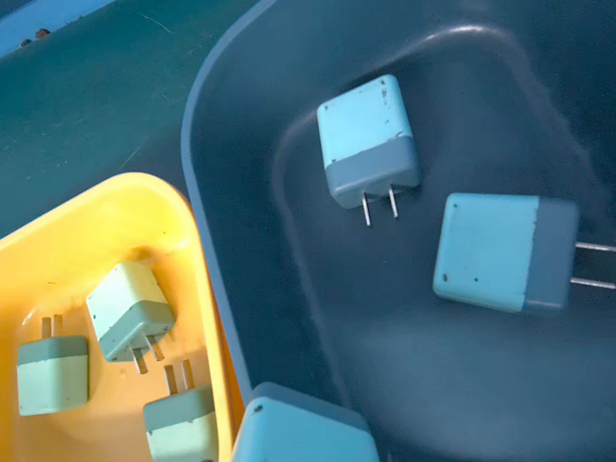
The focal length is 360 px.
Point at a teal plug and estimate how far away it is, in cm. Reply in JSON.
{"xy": [50, 359], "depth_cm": 23.5}
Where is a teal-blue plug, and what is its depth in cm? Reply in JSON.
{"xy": [508, 244], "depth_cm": 13.6}
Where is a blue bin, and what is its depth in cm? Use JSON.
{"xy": [598, 435], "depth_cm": 13.9}
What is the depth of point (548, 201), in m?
0.133
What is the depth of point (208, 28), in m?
0.248
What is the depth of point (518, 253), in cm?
13.5
